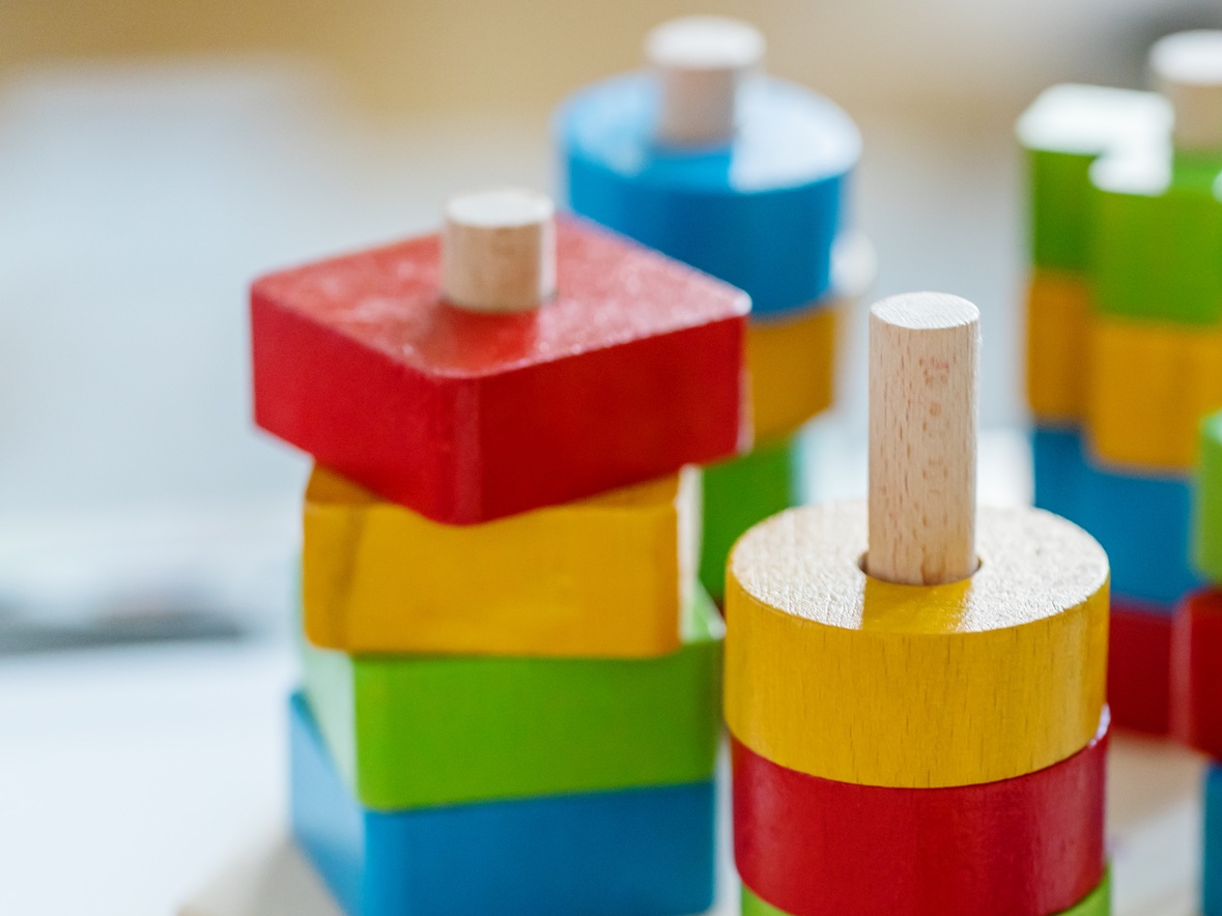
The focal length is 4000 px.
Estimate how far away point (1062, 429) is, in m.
0.59
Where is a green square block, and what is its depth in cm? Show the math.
Pixel: (516, 720)
Endpoints: (317, 728), (715, 708)
Apparent span = √((715 - 317)² + (728 - 708)²) = 399 px
Physical span ≈ 5.1 cm
Distance = focal length · physical span / apparent span = 4000 · 5.1 / 399 = 51.1 cm
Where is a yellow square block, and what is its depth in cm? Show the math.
Pixel: (489, 575)
Endpoints: (303, 571), (676, 579)
Apparent span = √((676 - 303)² + (579 - 571)²) = 373 px
Physical span ≈ 4.7 cm
Distance = focal length · physical span / apparent span = 4000 · 4.7 / 373 = 50.4 cm
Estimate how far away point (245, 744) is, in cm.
61.3
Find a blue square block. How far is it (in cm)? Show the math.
Pixel: (500, 855)
Endpoints: (296, 838), (711, 871)
Apparent span = √((711 - 296)² + (871 - 838)²) = 416 px
Physical span ≈ 5.4 cm
Distance = focal length · physical span / apparent span = 4000 · 5.4 / 416 = 51.9 cm
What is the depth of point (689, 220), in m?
0.56
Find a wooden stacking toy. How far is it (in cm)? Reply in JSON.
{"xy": [918, 753], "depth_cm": 47.7}
